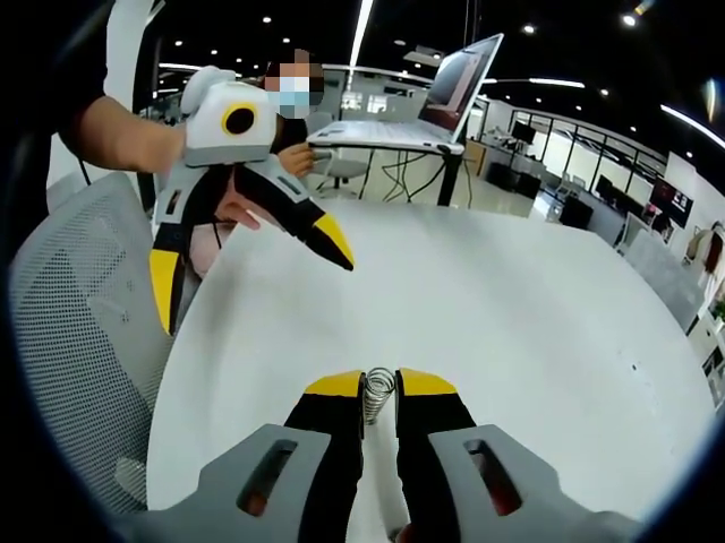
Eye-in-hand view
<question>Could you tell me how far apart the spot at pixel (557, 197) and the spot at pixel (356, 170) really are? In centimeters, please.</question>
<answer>434.2 cm</answer>
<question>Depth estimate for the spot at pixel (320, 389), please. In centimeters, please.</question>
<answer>8.4 cm</answer>
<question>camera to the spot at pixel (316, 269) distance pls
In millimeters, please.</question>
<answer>290 mm</answer>
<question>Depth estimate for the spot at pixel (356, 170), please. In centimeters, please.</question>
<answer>205.0 cm</answer>
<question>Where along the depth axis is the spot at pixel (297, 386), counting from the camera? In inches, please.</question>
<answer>6.5 in</answer>
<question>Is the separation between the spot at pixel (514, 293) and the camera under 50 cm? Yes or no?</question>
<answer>yes</answer>
